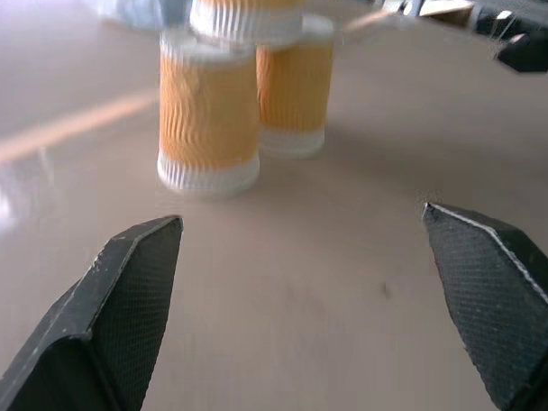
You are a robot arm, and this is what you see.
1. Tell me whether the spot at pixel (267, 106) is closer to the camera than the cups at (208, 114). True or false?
false
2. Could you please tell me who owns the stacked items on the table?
Sorry, the photo can't show that.
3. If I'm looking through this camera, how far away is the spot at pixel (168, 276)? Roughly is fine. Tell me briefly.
Looks like 0.08m.
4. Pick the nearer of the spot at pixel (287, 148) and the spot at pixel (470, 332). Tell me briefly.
The spot at pixel (470, 332), it seems.
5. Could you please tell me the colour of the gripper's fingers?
The gripper's fingers are black.
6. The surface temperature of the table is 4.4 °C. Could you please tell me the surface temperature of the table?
It is 4.4 °C.
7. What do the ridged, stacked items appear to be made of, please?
Paper or cardboard, it seems.
